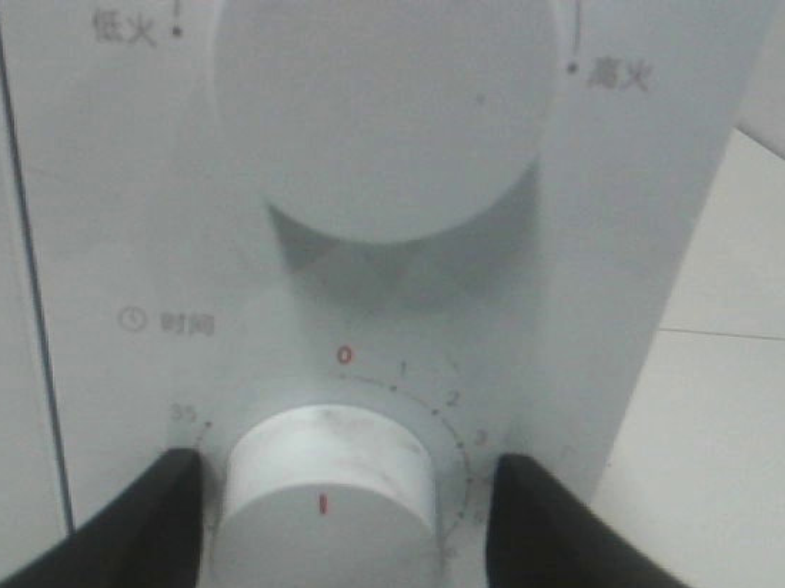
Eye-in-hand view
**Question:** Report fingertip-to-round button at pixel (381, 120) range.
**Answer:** ~6.9 cm

